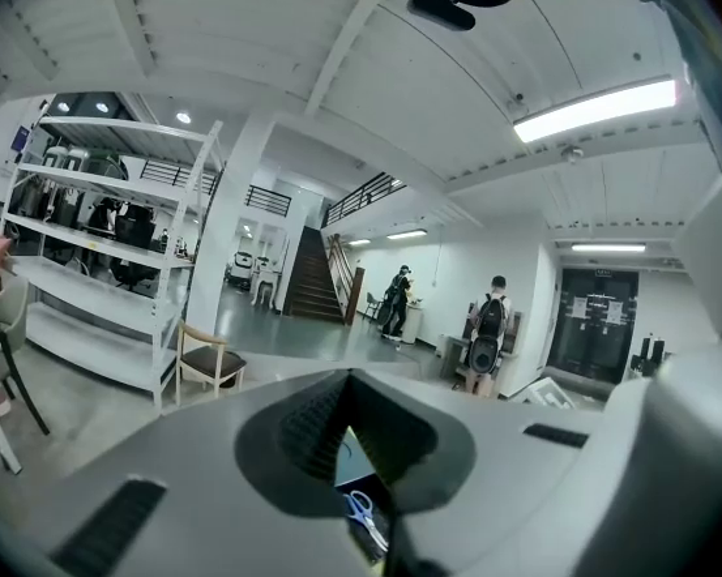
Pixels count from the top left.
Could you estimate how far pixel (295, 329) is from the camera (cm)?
272
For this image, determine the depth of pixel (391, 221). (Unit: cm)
408
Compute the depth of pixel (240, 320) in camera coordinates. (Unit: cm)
233
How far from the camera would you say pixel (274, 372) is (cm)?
174
